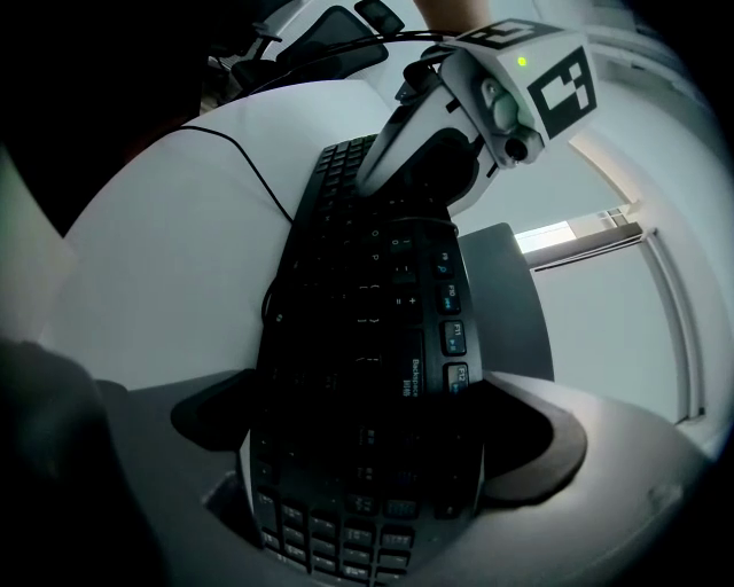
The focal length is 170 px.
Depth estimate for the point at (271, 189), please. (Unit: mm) 134
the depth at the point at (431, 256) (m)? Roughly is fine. 0.11
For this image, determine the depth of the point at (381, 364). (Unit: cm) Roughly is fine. 9
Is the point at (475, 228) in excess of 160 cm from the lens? no
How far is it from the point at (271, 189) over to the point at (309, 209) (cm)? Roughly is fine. 4
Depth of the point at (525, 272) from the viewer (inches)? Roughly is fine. 13
